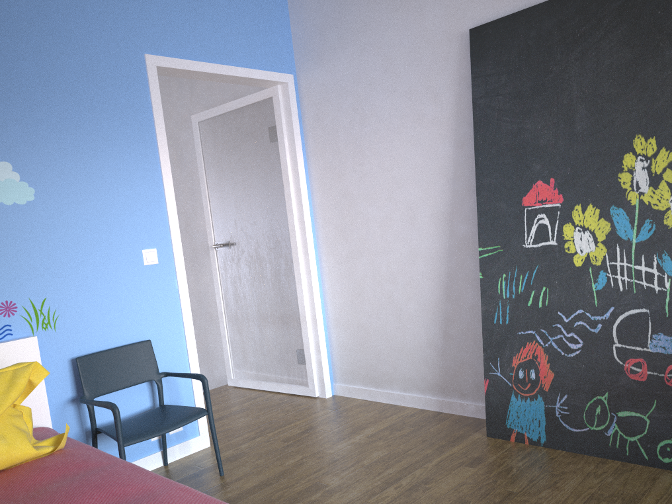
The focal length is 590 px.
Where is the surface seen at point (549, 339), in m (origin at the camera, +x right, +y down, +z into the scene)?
(0.98, 0.40, 2.66)

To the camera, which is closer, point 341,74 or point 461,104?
point 461,104

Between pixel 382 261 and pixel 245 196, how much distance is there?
1199 mm

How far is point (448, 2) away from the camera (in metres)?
3.05

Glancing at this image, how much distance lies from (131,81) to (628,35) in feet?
7.58

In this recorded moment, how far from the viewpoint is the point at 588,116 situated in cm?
254

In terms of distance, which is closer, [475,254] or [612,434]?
[612,434]

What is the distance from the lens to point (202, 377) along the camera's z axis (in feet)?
9.04

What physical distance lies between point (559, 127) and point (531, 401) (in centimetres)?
126

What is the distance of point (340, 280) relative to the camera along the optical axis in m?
3.79

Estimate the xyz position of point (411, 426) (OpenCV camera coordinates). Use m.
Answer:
(0.41, 0.95, 3.16)

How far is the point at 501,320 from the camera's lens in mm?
2829

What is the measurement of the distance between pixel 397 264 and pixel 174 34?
1.77 meters

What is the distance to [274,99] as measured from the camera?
385 cm

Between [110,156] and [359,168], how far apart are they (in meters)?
1.41

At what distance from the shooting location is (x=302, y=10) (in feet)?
12.3

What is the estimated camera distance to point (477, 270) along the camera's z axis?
3085mm

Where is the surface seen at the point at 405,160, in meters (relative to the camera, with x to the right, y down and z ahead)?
(0.39, -0.51, 3.34)

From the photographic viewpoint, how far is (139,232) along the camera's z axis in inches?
119

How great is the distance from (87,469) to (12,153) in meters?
1.51

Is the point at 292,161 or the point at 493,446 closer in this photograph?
the point at 493,446

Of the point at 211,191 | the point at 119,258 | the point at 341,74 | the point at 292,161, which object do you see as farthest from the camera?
the point at 211,191

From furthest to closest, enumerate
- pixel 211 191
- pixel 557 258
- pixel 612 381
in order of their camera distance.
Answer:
pixel 211 191 → pixel 557 258 → pixel 612 381
